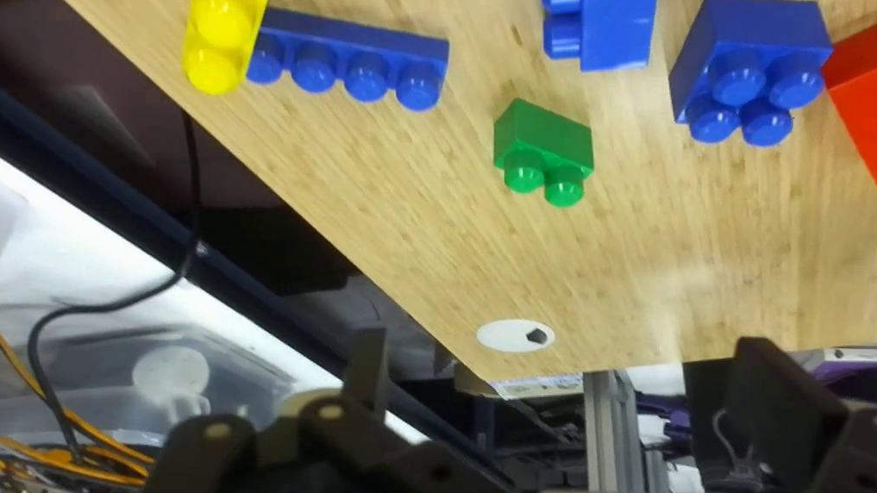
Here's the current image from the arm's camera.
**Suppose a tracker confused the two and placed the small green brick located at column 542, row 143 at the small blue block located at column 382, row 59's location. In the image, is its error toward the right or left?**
Left.

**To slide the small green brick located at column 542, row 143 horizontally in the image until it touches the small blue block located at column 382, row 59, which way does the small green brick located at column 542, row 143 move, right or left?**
Left.

